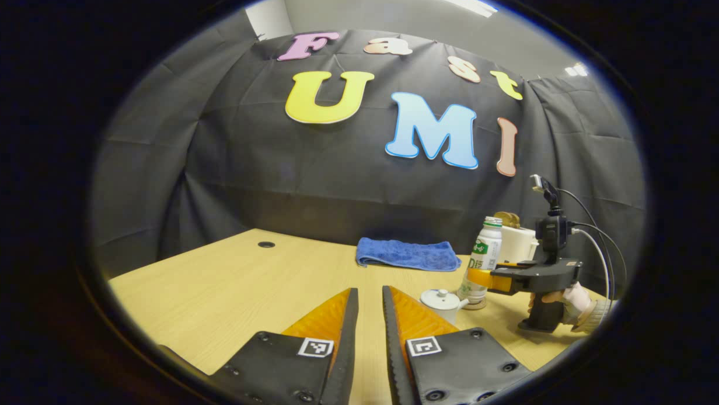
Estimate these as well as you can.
(1) Which of the wooden table at x=225, y=286 and the folded blue cloth at x=407, y=256 is the camera farther from? Format: JSON
Solution: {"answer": "folded blue cloth"}
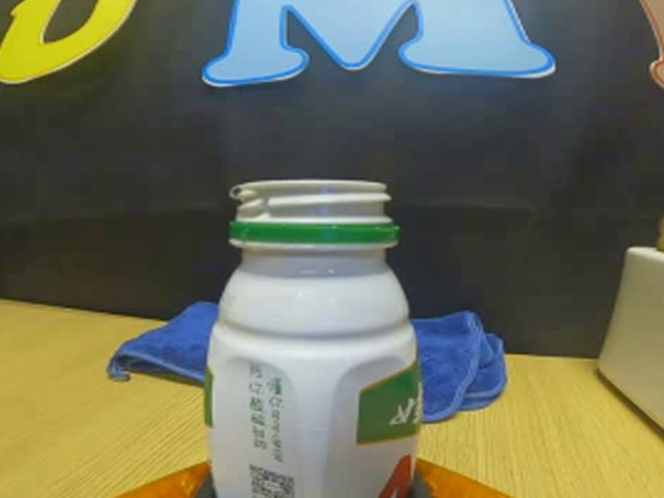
(2) Which of point x=165, y=109 and point x=183, y=417 is the camera farther from? Format: JSON
Solution: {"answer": "point x=165, y=109"}
